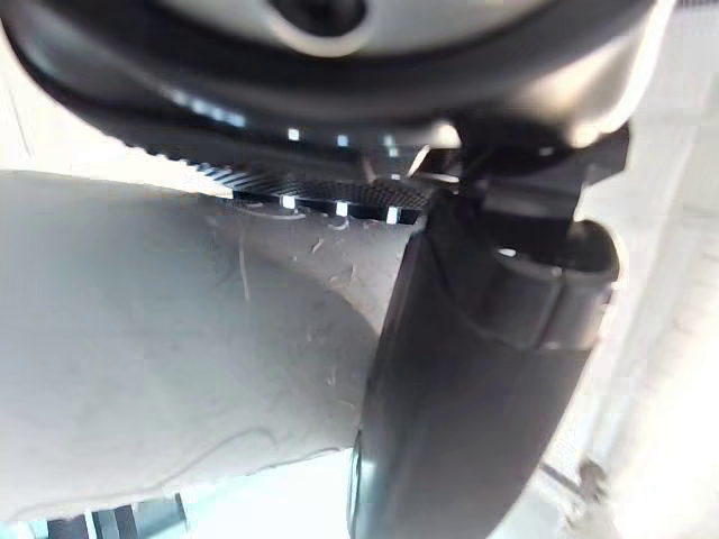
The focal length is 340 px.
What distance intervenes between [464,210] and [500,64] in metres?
0.02

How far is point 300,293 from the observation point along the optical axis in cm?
8.7

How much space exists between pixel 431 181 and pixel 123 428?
0.242 feet

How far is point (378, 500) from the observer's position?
0.07 metres

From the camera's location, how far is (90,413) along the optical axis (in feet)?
0.20

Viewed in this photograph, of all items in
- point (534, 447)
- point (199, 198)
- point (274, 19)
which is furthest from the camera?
point (199, 198)

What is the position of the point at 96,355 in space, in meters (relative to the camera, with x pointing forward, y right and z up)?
(0.062, -0.051, -0.013)

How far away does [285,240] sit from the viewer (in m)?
0.10

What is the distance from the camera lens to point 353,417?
86mm

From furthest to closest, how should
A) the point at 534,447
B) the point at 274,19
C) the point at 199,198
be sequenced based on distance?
the point at 199,198
the point at 534,447
the point at 274,19

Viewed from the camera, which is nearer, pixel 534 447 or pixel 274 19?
pixel 274 19

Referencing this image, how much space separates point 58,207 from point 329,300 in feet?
0.19

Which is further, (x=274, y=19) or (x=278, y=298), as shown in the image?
(x=278, y=298)

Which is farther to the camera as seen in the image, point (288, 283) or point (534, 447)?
point (288, 283)

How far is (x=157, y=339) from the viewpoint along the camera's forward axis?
6.8cm

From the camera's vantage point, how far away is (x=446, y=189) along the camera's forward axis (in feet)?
0.22

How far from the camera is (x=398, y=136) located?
51 millimetres

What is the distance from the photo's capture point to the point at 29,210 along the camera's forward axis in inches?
2.47

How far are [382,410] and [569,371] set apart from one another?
36 mm

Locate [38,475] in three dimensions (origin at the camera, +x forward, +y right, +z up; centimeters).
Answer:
(5.6, -5.7, -3.3)

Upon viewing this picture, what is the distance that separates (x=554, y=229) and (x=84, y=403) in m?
0.09

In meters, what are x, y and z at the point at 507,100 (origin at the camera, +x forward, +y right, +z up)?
(0.045, 0.017, 0.024)
